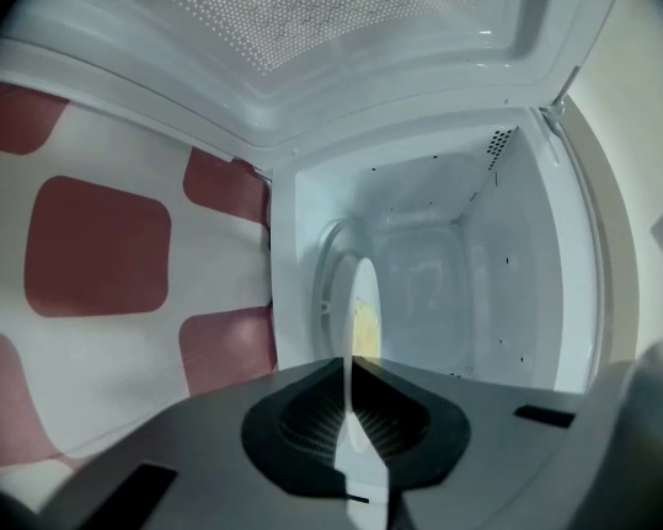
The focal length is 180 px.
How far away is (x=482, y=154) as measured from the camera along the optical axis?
11.0cm

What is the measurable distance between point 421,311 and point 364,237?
0.181 meters

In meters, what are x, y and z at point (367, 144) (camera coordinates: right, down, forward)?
(0.025, -0.087, 0.118)

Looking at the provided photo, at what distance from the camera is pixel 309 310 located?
144 millimetres

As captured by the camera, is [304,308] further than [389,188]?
No

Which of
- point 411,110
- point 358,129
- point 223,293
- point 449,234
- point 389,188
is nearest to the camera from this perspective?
point 411,110

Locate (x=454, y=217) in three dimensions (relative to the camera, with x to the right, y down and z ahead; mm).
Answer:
(212, -84, 278)

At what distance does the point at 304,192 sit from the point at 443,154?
120mm

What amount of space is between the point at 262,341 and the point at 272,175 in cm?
14.9

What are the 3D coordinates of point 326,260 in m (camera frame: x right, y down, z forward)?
(-0.005, -0.005, 0.178)

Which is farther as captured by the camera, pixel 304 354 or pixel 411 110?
pixel 304 354

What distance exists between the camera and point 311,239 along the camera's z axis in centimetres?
15.9

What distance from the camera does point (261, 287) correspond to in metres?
0.162

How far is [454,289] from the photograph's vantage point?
30.3 cm

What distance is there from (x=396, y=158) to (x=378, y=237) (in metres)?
0.235

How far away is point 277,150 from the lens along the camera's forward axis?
0.125 metres

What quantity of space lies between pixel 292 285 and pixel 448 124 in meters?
0.159

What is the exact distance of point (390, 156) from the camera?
0.417 ft

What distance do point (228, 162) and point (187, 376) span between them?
16.2cm

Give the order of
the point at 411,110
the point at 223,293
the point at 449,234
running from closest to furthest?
the point at 411,110 → the point at 223,293 → the point at 449,234

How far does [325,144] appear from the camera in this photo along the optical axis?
0.403 ft

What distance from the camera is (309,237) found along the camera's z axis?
15.6 centimetres

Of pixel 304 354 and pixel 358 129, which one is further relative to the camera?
pixel 304 354
